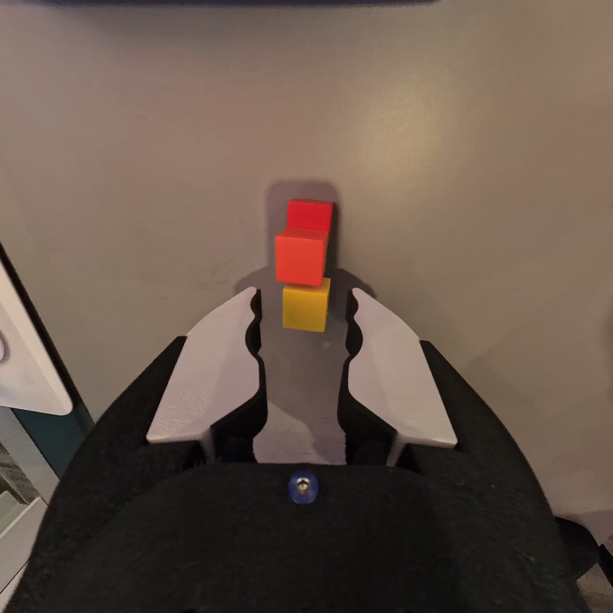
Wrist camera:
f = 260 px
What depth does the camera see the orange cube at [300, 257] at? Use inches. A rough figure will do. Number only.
5
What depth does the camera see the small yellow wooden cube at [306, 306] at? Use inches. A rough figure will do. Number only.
6
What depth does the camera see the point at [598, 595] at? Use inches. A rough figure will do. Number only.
65
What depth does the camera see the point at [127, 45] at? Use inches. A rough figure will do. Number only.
6
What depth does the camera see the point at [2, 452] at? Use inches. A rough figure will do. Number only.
77
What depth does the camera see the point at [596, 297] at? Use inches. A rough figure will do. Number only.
7
